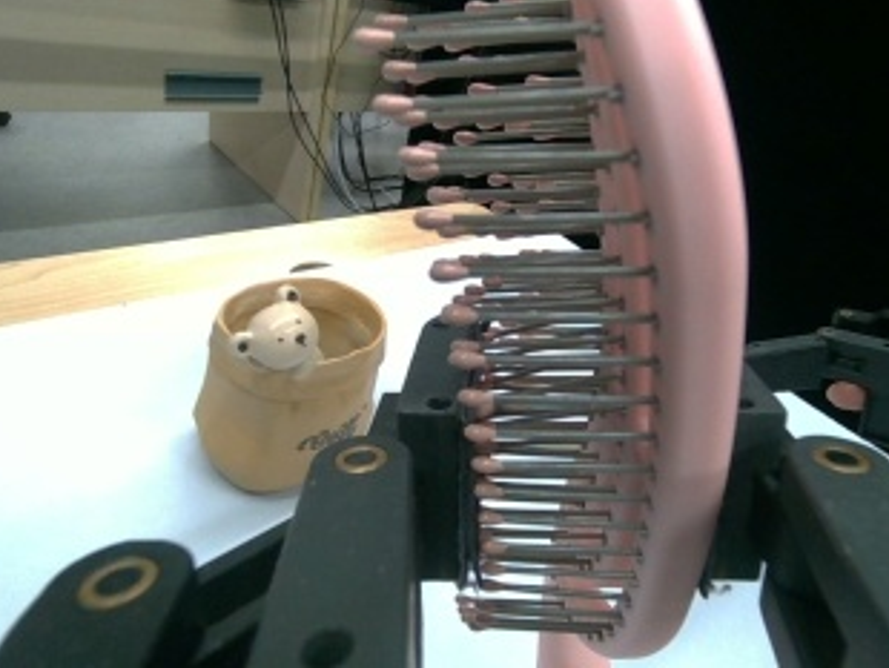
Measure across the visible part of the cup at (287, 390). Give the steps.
Physical size ≈ 10.5 cm
Endpoints: (267, 492), (310, 278)
Size in the image = √((310 − 267)² + (492 − 278)²) = 218 px
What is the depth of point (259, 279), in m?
0.462
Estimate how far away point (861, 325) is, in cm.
28.1
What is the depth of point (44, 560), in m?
0.243
